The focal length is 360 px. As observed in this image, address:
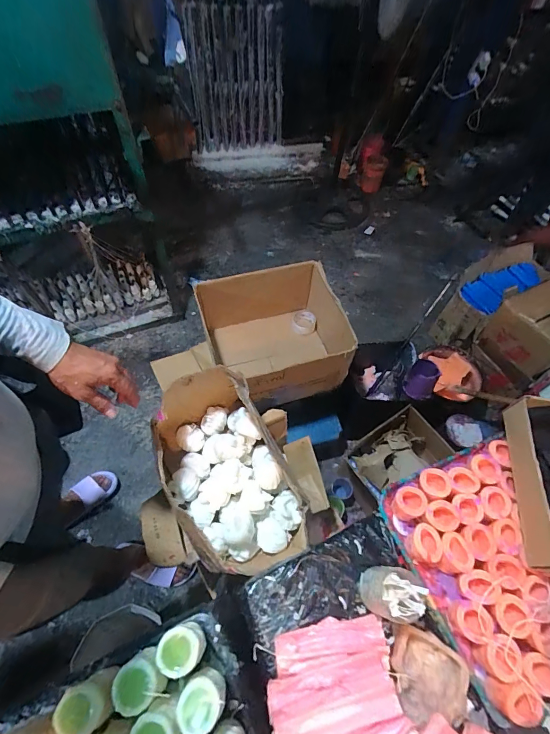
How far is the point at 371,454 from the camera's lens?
1155 millimetres

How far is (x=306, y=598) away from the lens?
1.850ft

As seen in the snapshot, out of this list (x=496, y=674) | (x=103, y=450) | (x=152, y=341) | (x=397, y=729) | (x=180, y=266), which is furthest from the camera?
(x=180, y=266)

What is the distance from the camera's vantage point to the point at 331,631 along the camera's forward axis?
0.52 meters

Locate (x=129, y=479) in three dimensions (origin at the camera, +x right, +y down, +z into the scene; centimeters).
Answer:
(-53.0, 40.9, 130.9)

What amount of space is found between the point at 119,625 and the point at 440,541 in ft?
2.84

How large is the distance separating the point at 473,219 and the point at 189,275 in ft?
5.89

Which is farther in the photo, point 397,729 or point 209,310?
point 209,310

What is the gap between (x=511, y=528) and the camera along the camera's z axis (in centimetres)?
58.5

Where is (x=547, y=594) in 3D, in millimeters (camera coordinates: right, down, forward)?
(403, 336, 531)

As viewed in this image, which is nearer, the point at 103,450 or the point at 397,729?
the point at 397,729

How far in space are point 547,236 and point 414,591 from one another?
5.140 ft

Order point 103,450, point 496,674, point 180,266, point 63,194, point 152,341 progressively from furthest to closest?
point 180,266 → point 152,341 → point 103,450 → point 63,194 → point 496,674

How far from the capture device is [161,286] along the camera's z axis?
1.60 meters

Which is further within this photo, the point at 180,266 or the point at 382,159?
the point at 382,159

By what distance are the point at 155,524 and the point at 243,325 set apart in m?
0.70

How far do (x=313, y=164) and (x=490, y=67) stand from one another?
1.06 meters

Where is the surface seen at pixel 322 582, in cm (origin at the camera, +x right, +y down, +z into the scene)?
(7.6, 34.5, 57.4)

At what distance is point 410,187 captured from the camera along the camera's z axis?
2287 millimetres

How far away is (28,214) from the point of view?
44.08 inches

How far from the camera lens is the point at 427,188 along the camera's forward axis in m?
2.32

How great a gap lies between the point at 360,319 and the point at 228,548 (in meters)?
1.14

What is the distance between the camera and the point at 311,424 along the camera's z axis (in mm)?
1227
